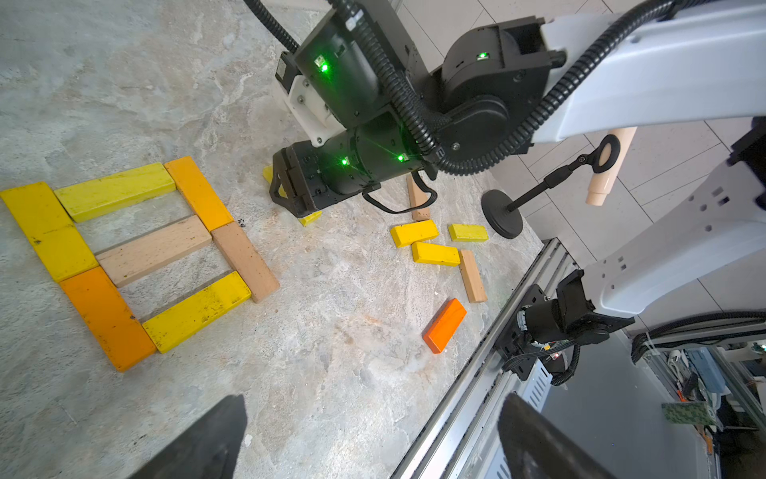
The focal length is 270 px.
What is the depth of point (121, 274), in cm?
24.0
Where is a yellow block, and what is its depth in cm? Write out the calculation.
Position in the image: (91, 198)
Endpoints: (110, 175), (120, 208)
Size in pixels = √((120 - 110)² + (208 - 175)²) = 34 px
True size ≈ 3.4 cm
Depth = focal length × true size / size in pixels = 270 × 3.4 / 34 = 27.0 cm
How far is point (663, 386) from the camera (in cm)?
63.4
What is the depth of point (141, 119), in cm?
31.6
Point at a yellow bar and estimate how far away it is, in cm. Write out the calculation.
Position in the image: (179, 321)
Endpoints: (189, 297), (207, 325)
Size in pixels = √((207 - 189)² + (325 - 297)²) = 33 px
True size ≈ 3.0 cm
Depth = focal length × true size / size in pixels = 270 × 3.0 / 33 = 24.5 cm
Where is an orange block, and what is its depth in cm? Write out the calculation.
Position in the image: (121, 335)
Endpoints: (79, 274), (138, 361)
Size in pixels = √((138 - 79)² + (361 - 274)²) = 105 px
True size ≈ 8.7 cm
Depth = focal length × true size / size in pixels = 270 × 8.7 / 105 = 22.4 cm
